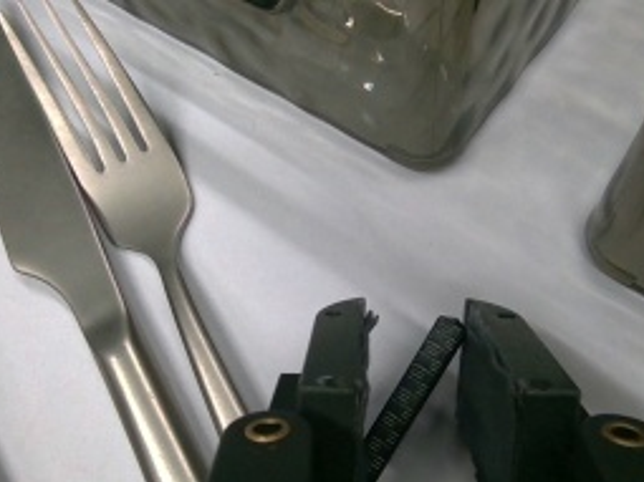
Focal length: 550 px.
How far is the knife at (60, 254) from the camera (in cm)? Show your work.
Real span ≈ 1.9 cm
Opposite edges: (21, 272), (97, 238)
Span in the image = √((97 - 21)² + (272 - 238)²) = 83 px
Depth = focal length · real span / span in the image = 550 · 1.9 / 83 = 12.6 cm
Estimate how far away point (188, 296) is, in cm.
11.9
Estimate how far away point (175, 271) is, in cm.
12.2
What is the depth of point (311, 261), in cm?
12.2
